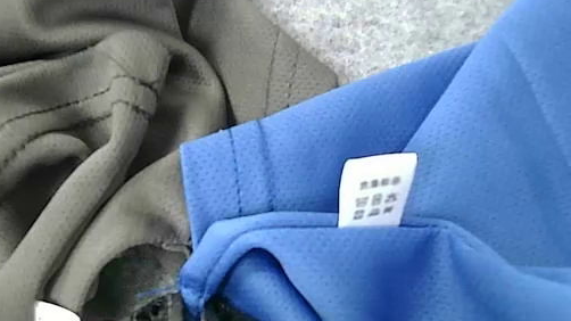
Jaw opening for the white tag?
1.4 centimeters.
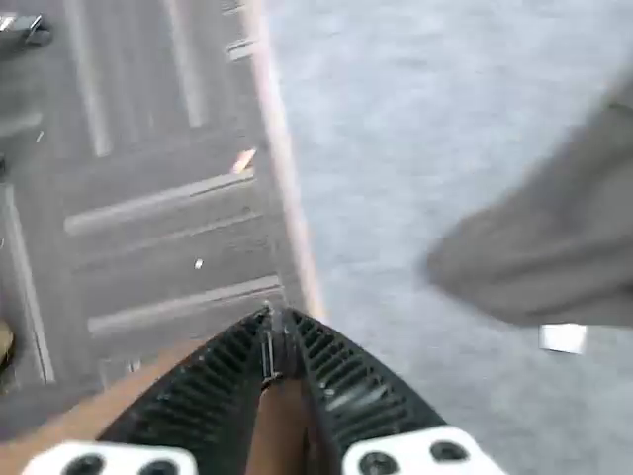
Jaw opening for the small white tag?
1.3 centimeters.
